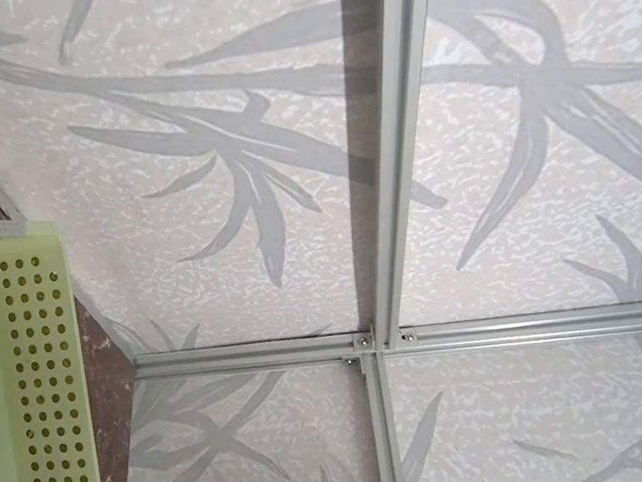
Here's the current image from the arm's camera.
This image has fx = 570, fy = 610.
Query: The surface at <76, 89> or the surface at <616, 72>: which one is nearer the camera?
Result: The surface at <76, 89>
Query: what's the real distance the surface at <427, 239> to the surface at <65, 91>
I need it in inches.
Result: 17.5 inches
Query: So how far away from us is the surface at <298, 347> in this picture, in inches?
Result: 35.1 inches
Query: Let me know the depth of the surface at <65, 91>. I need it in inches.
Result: 19.0 inches
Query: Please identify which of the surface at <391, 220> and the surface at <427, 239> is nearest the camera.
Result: The surface at <391, 220>
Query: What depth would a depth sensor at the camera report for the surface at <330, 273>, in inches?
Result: 30.3 inches
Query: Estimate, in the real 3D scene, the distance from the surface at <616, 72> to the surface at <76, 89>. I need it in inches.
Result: 18.1 inches
